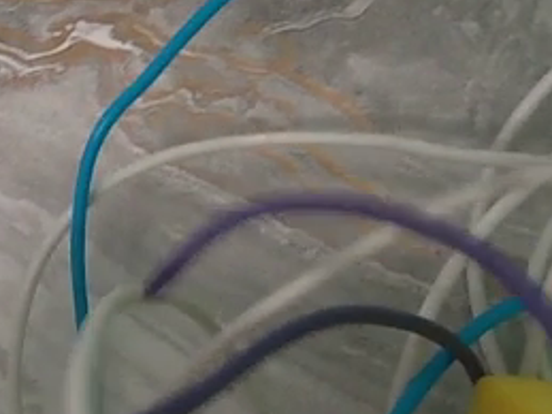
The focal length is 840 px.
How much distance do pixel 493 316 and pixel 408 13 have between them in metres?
0.042

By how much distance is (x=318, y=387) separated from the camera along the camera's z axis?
0.110 meters

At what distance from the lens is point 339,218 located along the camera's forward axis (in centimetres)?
11.4

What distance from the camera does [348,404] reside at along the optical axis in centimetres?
11.0

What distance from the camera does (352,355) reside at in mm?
111

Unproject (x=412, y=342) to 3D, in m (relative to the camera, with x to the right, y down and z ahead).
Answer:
(0.016, 0.016, 0.110)

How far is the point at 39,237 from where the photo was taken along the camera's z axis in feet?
0.386

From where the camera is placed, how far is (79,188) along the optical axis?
0.118m

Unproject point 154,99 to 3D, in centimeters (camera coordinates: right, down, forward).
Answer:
(-1.8, -1.6, 12.0)

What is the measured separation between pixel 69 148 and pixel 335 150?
0.038 m

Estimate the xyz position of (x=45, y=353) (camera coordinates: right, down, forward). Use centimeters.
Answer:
(-3.2, 2.0, 11.4)

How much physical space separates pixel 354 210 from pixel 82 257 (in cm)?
3.8

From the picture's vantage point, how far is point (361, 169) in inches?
4.54

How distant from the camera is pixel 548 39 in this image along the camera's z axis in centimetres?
11.6

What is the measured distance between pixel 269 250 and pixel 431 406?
27 mm

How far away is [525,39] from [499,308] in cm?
3.6

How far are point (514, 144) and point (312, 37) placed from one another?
0.030 m

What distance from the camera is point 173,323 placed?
4.47 inches
